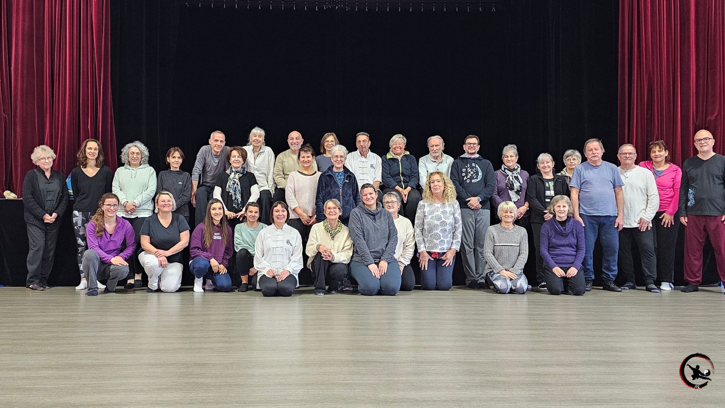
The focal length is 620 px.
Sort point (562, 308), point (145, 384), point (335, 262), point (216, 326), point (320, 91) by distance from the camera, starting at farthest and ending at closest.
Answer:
point (320, 91) > point (335, 262) > point (562, 308) > point (216, 326) > point (145, 384)

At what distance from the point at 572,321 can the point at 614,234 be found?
2055 mm

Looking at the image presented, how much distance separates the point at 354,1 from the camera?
7413mm

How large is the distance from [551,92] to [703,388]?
16.9 feet

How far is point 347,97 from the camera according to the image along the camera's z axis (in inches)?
295

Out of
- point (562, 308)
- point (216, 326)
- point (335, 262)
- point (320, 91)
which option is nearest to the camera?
point (216, 326)

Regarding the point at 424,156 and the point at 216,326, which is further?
the point at 424,156

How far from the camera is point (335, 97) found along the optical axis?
747cm

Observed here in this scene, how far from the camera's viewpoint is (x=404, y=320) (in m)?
3.73

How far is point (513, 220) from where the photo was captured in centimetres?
549

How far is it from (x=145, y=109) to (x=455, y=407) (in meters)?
5.52

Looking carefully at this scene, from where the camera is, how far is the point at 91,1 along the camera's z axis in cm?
636

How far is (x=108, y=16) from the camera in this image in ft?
21.1

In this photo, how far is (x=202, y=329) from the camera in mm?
3422

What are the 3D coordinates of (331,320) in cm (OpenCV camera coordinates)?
(-19, 70, 372)

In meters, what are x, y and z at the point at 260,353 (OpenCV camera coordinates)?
(-0.46, 0.67, 2.80)

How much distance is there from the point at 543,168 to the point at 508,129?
1834 millimetres

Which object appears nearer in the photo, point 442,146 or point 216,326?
point 216,326

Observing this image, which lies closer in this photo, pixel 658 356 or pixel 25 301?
pixel 658 356

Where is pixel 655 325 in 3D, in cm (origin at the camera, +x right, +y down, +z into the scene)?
(168, 70, 352)

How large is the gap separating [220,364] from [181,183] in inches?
135

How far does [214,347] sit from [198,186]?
3.17 m

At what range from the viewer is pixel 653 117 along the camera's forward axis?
6.32 metres
